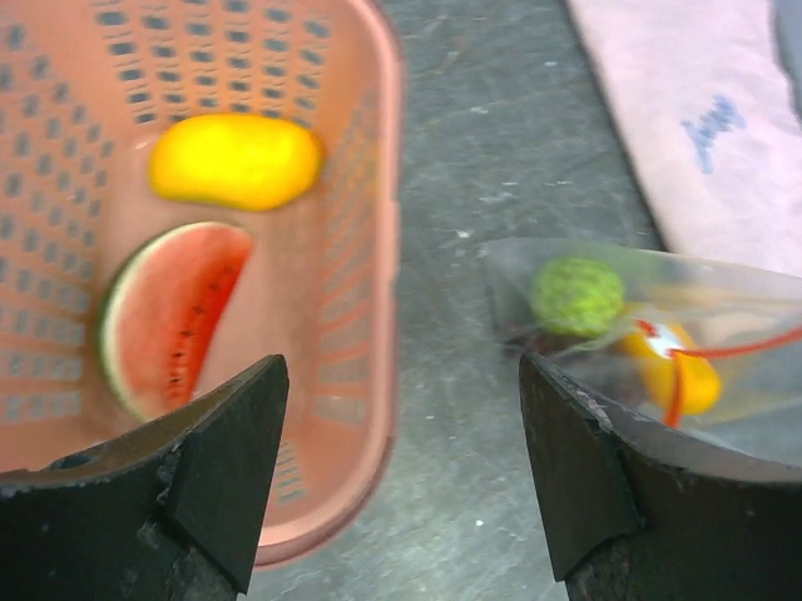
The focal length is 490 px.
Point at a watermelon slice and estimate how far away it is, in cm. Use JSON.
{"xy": [171, 291], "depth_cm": 31.9}
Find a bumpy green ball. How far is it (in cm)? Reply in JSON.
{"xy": [578, 293], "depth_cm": 38.5}
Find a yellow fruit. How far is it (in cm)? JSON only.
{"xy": [229, 159], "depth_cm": 33.1}
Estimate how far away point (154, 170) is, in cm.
33.7
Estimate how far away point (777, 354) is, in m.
0.531
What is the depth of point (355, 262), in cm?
28.4
